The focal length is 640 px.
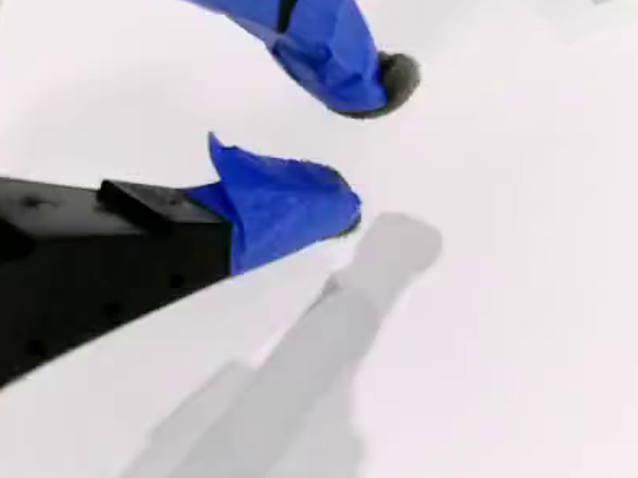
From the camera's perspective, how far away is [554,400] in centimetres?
8.5

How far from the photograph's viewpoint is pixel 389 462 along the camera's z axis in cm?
9.2

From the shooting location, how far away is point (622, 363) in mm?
84

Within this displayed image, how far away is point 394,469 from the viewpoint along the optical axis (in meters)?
0.091

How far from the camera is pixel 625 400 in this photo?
0.264 ft

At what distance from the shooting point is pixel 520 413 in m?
0.087
